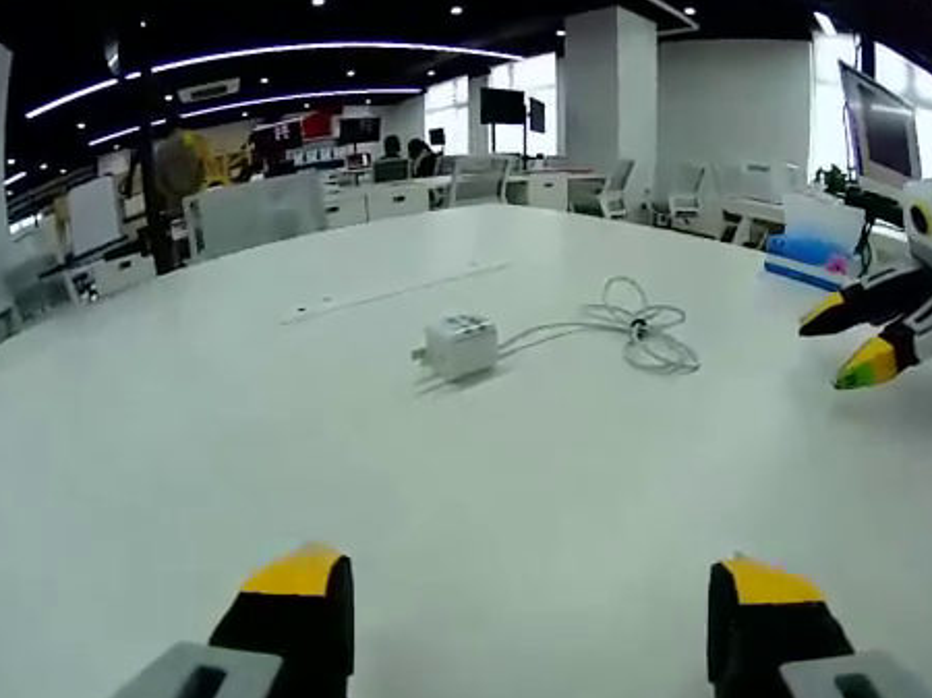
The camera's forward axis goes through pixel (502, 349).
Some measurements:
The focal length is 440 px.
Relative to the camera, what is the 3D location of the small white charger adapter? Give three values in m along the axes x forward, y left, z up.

0.293, 0.038, 0.006

